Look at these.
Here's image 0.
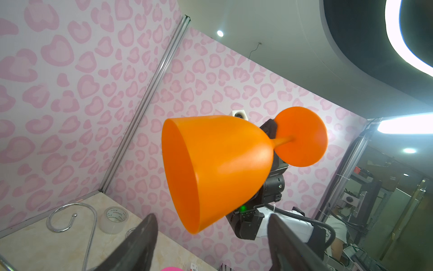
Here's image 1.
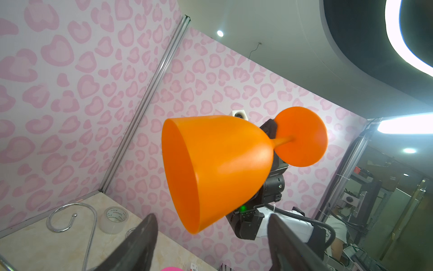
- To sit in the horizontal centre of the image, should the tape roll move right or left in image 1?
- Right.
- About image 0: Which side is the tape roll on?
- Left.
